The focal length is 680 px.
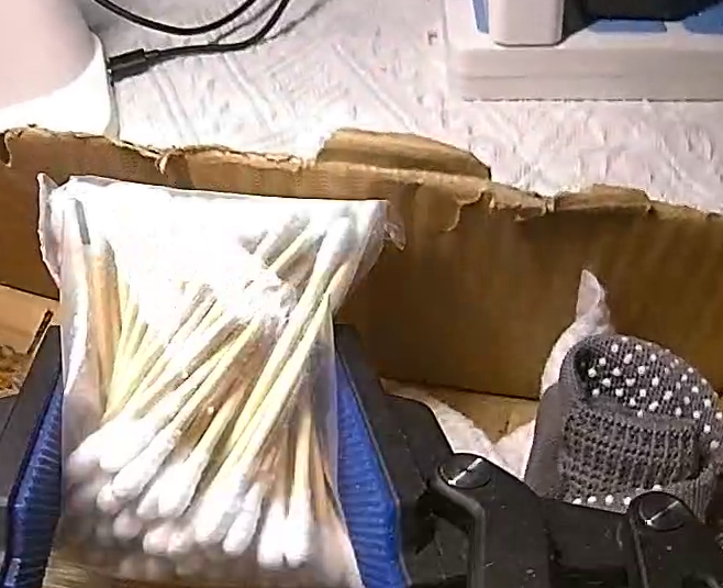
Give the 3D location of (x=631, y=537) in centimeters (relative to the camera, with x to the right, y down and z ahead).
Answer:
(3.6, 3.2, 8.0)

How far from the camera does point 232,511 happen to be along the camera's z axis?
0.098 m

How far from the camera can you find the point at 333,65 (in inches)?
10.31

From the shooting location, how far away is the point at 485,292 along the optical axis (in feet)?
0.484

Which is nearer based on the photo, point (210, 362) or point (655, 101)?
point (210, 362)

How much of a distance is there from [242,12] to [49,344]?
0.214 meters

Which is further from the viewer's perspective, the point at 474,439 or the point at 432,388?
the point at 432,388

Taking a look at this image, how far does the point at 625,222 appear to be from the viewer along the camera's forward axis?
0.127 m

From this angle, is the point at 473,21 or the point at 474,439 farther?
the point at 473,21

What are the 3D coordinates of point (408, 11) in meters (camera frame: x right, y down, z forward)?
(0.024, -0.121, 0.279)

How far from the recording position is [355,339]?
0.115 metres

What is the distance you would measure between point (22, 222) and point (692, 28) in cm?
24.3

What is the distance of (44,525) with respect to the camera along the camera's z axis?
0.272ft

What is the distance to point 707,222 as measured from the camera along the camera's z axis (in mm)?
124

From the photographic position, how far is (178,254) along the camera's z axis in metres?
0.115

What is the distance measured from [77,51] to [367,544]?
0.777ft

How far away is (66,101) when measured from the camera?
24.4 centimetres

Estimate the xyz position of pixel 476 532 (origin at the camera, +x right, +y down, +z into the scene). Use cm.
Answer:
(1.5, 2.9, 7.9)

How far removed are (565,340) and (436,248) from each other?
34 mm

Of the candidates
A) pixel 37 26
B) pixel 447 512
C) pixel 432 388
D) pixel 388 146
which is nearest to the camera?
pixel 447 512

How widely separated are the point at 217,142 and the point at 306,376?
0.506 feet

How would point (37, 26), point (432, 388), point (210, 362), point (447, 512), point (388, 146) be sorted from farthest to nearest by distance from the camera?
point (37, 26) → point (432, 388) → point (388, 146) → point (210, 362) → point (447, 512)

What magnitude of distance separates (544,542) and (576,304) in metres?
0.078
